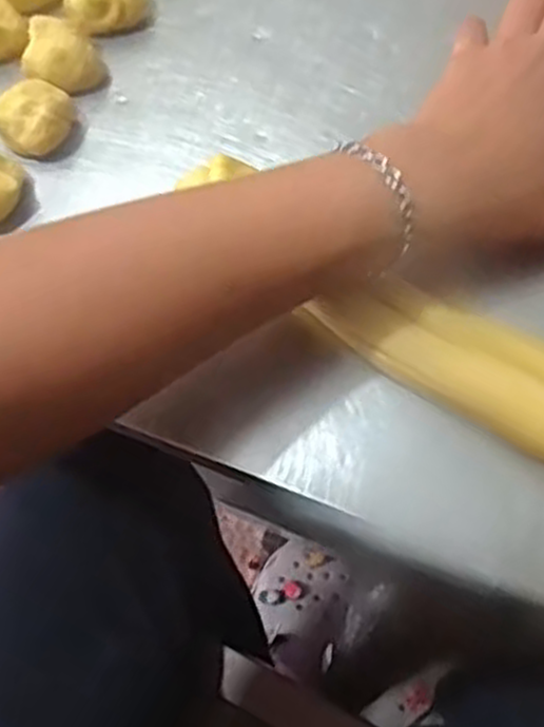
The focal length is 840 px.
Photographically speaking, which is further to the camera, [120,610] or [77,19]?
[120,610]

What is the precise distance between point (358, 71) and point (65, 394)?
10.40 inches

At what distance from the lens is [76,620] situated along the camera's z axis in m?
0.59

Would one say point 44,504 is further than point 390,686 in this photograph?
No

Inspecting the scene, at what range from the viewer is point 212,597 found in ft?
2.27

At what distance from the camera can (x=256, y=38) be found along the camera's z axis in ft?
1.57

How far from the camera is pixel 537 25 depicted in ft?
1.29

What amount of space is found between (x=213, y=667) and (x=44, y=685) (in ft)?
0.44

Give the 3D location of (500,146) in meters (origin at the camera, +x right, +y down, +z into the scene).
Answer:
(0.105, -0.100, 0.370)

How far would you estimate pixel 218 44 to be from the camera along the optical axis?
1.578 ft

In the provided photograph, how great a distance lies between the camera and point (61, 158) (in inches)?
18.22

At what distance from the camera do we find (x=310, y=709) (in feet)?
2.15

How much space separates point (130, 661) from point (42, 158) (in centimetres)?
33.4

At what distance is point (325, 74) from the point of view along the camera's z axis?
46.3 cm

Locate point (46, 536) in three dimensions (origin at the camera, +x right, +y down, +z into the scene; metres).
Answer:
(-0.156, 0.119, 0.618)

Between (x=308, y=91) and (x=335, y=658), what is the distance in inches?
29.29

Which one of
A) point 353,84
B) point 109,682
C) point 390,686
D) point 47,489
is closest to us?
point 353,84

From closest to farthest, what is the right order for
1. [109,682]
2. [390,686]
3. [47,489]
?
1. [109,682]
2. [47,489]
3. [390,686]

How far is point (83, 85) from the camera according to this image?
1.531 ft

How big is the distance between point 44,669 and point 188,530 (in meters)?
0.14

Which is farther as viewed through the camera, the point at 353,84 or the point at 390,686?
the point at 390,686

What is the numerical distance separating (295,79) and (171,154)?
8.3 cm

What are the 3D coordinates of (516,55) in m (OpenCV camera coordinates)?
(0.117, -0.148, 0.383)
